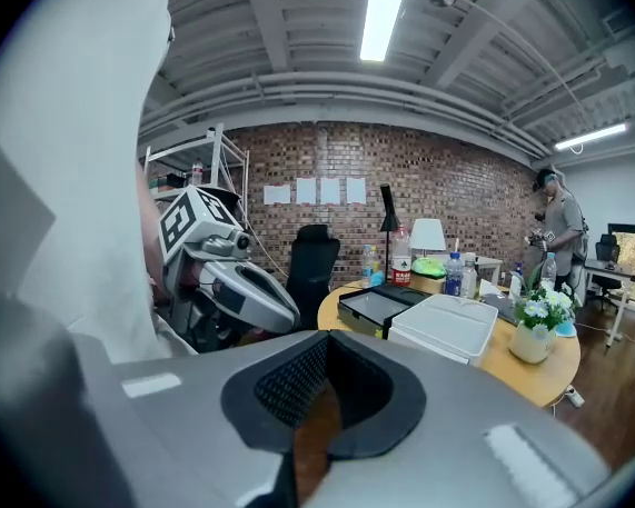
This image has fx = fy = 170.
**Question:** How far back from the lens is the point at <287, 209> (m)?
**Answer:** About 1.85 metres.

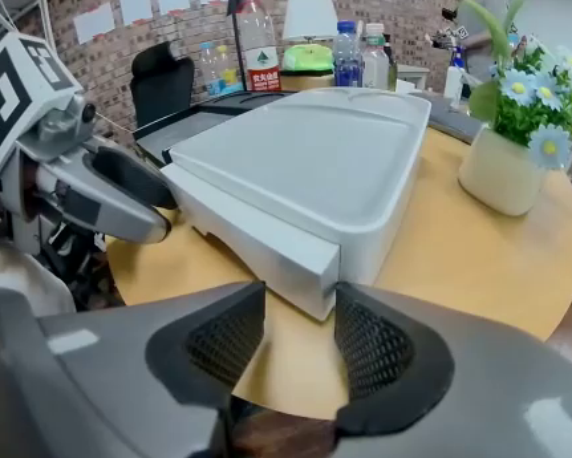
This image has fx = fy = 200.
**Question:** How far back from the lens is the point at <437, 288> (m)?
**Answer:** About 0.13 metres.

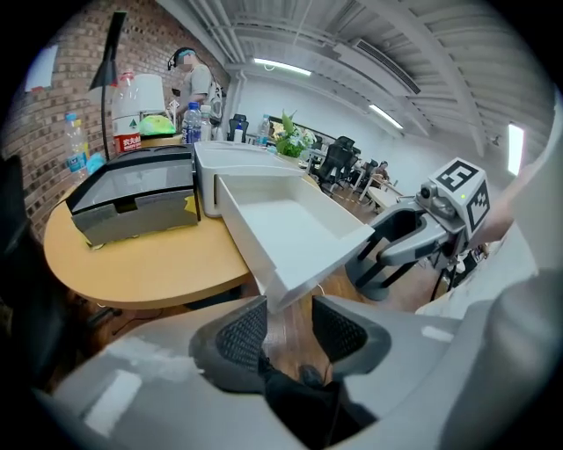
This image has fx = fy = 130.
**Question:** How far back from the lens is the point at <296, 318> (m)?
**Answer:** About 0.78 metres.

